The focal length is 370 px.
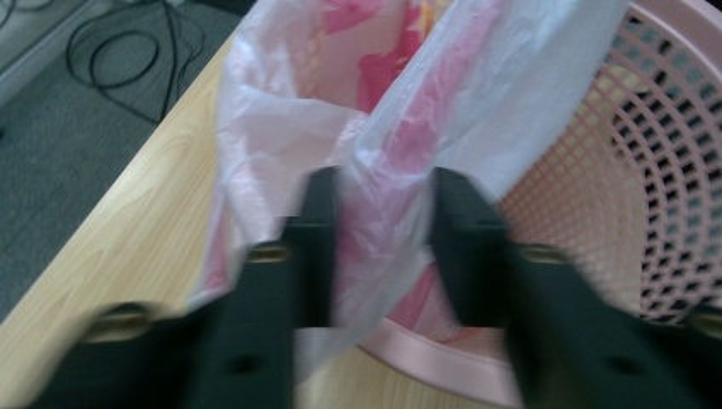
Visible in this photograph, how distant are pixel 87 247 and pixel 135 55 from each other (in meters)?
1.269

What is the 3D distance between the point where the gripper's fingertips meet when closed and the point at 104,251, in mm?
410

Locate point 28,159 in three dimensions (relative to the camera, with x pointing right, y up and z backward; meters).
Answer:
(-1.052, 0.143, -1.158)

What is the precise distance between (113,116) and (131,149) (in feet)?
0.540

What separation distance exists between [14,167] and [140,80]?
471 millimetres

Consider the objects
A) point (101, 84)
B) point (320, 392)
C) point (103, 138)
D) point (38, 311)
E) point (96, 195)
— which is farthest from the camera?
point (101, 84)

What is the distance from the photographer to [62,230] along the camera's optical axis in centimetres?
105.2

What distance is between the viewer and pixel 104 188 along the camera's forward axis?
111.7 cm

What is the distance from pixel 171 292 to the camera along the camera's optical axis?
381 mm

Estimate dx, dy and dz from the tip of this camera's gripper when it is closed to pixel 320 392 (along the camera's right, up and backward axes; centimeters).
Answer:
(-4.7, -17.4, -23.2)

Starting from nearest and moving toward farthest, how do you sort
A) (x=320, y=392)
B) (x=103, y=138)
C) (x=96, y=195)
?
(x=320, y=392) → (x=96, y=195) → (x=103, y=138)

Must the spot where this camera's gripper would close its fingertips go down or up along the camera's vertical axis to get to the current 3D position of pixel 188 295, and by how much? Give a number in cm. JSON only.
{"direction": "down", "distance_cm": 9.2}

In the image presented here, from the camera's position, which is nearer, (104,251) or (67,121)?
(104,251)

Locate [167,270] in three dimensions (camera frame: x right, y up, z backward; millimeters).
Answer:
(-206, -69, -391)

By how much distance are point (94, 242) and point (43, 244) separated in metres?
0.876

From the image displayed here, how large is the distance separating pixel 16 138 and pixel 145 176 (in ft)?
3.795

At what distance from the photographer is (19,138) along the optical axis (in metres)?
1.193

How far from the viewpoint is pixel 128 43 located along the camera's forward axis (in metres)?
1.398

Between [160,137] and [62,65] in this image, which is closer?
[160,137]

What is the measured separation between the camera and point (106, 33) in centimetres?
141.9

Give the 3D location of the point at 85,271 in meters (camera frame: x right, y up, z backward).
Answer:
(-0.291, -0.071, -0.388)

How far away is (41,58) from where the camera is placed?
1.352 meters

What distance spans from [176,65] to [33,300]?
1.207m

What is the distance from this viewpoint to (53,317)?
1.205 feet

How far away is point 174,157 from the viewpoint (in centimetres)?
45.4

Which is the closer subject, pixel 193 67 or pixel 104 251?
pixel 104 251
